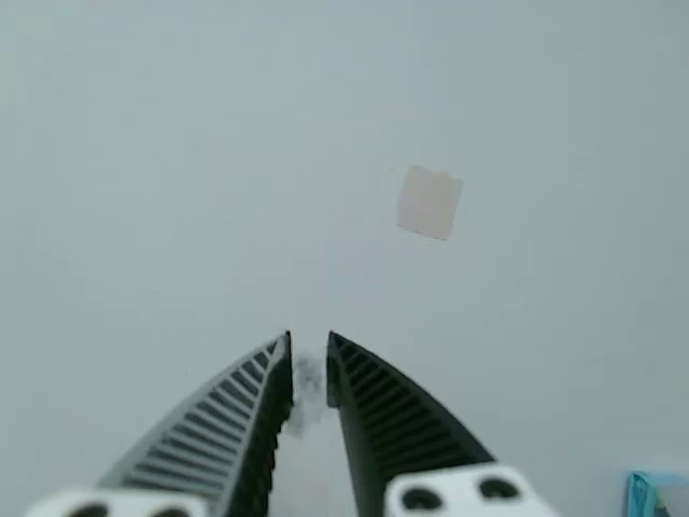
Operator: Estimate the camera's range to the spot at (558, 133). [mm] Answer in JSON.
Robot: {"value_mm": 388}
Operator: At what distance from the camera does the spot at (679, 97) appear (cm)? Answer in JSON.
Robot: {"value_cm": 39.6}
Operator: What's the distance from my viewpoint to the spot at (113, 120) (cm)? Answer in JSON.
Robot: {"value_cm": 34.5}
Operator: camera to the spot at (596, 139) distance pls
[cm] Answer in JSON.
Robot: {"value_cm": 39.3}
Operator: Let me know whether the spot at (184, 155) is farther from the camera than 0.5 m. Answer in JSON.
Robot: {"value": false}
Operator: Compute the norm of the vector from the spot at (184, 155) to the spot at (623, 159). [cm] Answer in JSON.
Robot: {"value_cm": 34.6}
